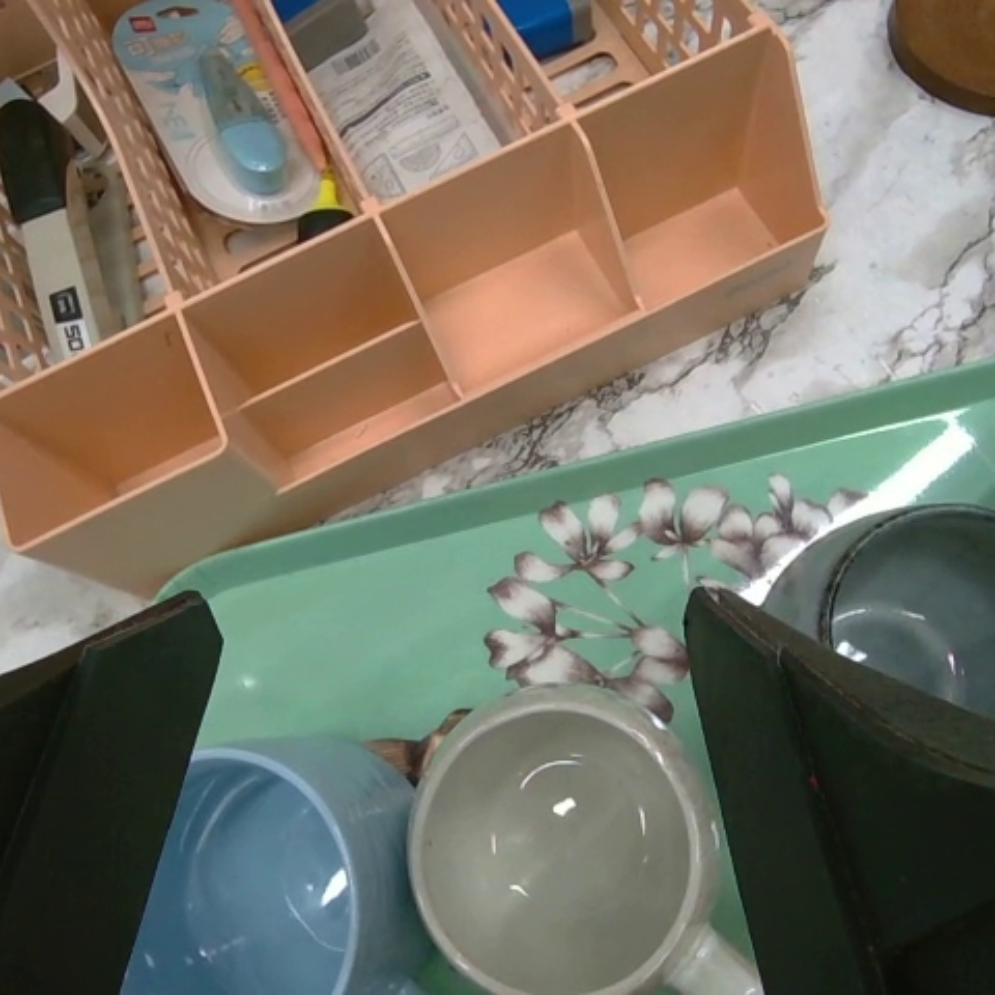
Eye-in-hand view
How far does the green tray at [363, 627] sit from the gripper fingertips, in cm? 19.1
fingers to the grey-blue cup at [280, 896] how far
Measure in cm. 21.3
